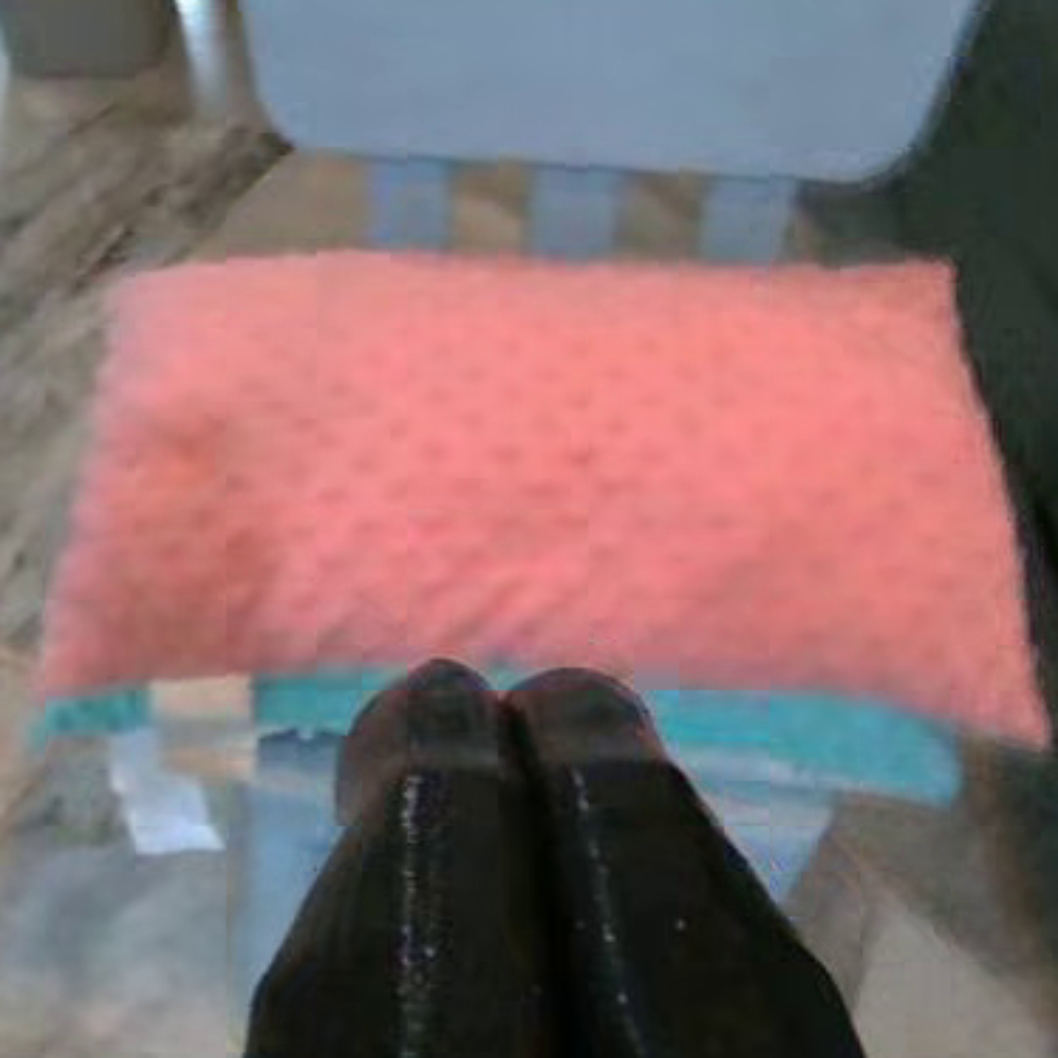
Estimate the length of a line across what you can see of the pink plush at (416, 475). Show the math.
Actual span: about 40.8 cm
Opposite edges: (87, 459), (1006, 504)
Span in the image = sqrt((1006 - 87)^2 + (504 - 459)^2) = 920 px
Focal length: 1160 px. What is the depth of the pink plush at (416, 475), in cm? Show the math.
Distance = focal length * actual span / span in the image = 1160 * 40.8 / 920 = 51.4 cm
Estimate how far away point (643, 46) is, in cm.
57.2
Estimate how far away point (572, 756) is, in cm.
7.8
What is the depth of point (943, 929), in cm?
83.5
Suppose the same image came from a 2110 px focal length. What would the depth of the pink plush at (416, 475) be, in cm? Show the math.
Distance = focal length * actual span / span in the image = 2110 * 40.8 / 920 = 93.6 cm
